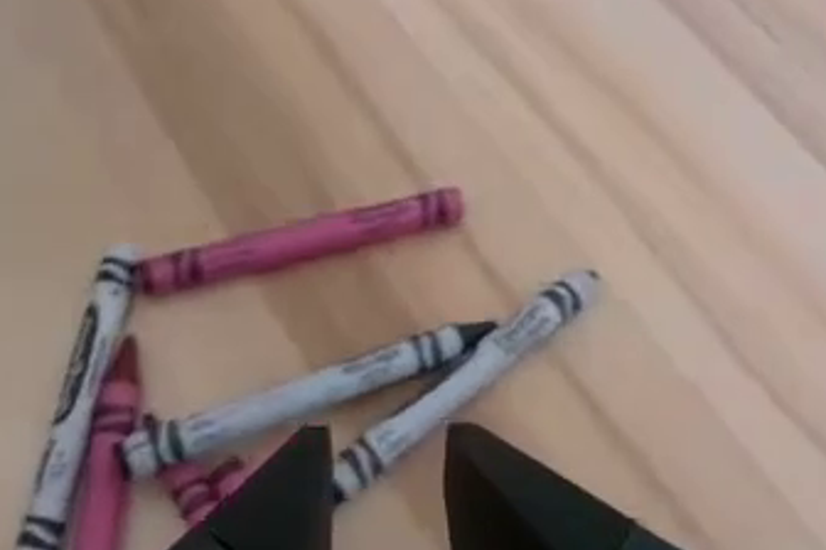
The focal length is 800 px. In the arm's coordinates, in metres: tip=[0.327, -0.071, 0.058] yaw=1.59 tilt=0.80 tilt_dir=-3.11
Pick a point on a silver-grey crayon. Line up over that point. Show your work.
Silver-grey crayon: pixel (175, 443)
Spot straight below the gripper: (376, 540)
Gap right in the picture: about -0.042 m
Gap up in the picture: about 0.017 m
Picture right, in the arm's axes = (cos(yaw), sin(yaw)) = (cos(1.59), sin(1.59)) = (-0.019, 1.000)
Picture up, in the arm's axes = (-sin(yaw), cos(yaw)) = (-1.000, -0.019)
Move = gap right * picture right + gap up * picture up = -0.042 * (-0.019, 1.000) + 0.017 * (-1.000, -0.019) = (-0.016, -0.042) m
New position = tip + move = (0.327, -0.071) + (-0.016, -0.042) = (0.311, -0.113) m
Length of the move = sqrt((-0.016)^2 + (-0.042)^2) = 0.045 m
Lined up before moving (within 0.02 m)? 0.045 >= 0.02, so no
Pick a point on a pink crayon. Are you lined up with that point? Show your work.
Pink crayon: pixel (286, 246)
Spot straight below the gripper: (376, 540)
Gap right in the picture: about -0.021 m
Gap up in the picture: about 0.066 m
Picture right, in the arm's axes = (cos(yaw), sin(yaw)) = (cos(1.59), sin(1.59)) = (-0.019, 1.000)
Picture up, in the arm's axes = (-sin(yaw), cos(yaw)) = (-1.000, -0.019)
Move = gap right * picture right + gap up * picture up = -0.021 * (-0.019, 1.000) + 0.066 * (-1.000, -0.019) = (-0.066, -0.022) m
New position = tip + move = (0.327, -0.071) + (-0.066, -0.022) = (0.261, -0.093) m
Length of the move = sqrt((-0.066)^2 + (-0.022)^2) = 0.070 m
Lined up (within 0.02 m)? 0.070 >= 0.02, so no
